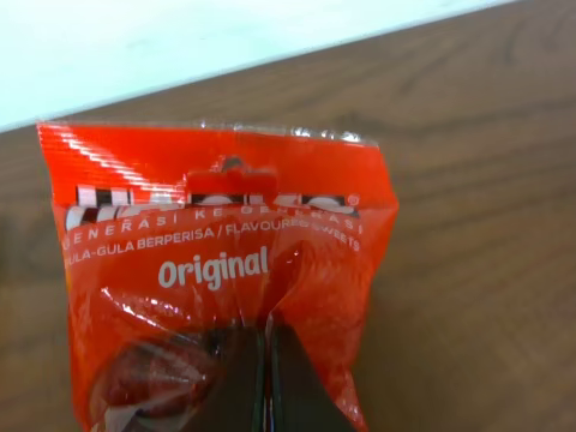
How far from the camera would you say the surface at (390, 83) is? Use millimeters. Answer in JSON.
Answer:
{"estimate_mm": 226}
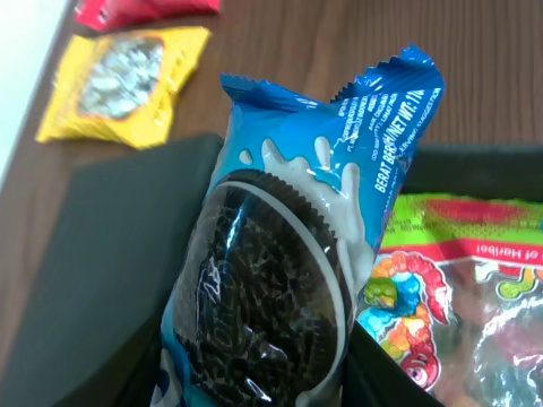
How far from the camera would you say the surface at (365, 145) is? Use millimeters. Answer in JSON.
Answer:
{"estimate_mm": 77}
